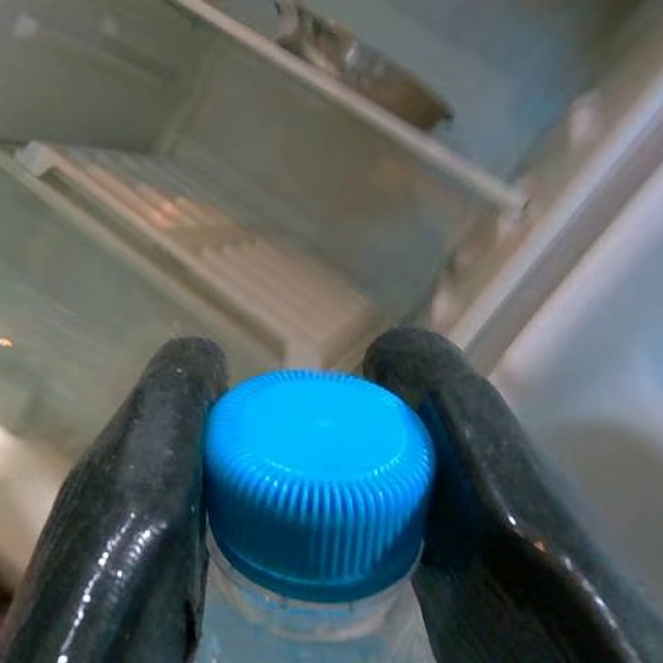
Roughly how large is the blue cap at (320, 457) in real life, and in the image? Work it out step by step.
Actual size ~ 3.0 cm
Opposite edges: (320, 372), (320, 600)
Apparent size = 600 - 372 = 228 px
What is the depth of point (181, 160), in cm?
64.7
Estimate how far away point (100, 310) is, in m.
0.451
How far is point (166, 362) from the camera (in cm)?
8.3
